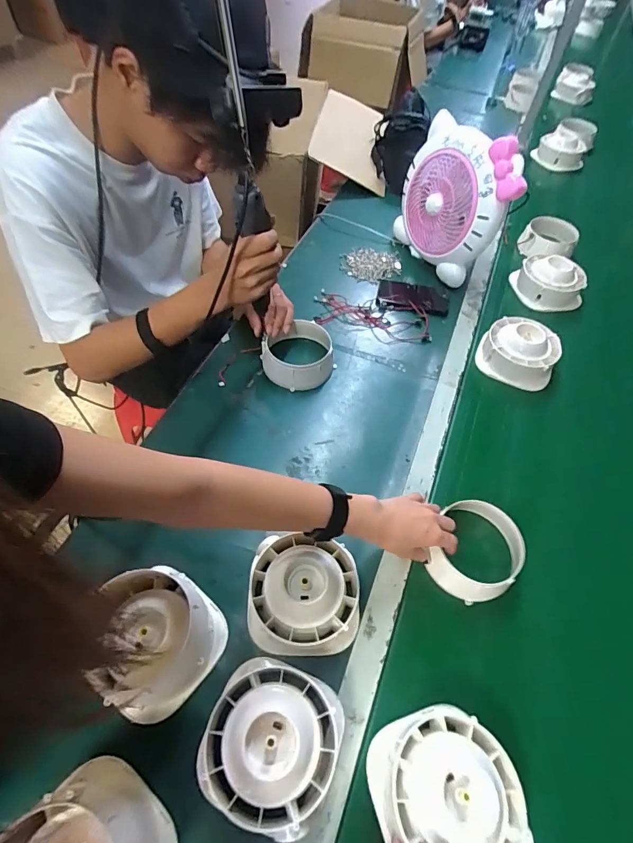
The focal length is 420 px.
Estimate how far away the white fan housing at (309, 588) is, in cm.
50.7
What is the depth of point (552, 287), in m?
0.870
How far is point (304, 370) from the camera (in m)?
0.715
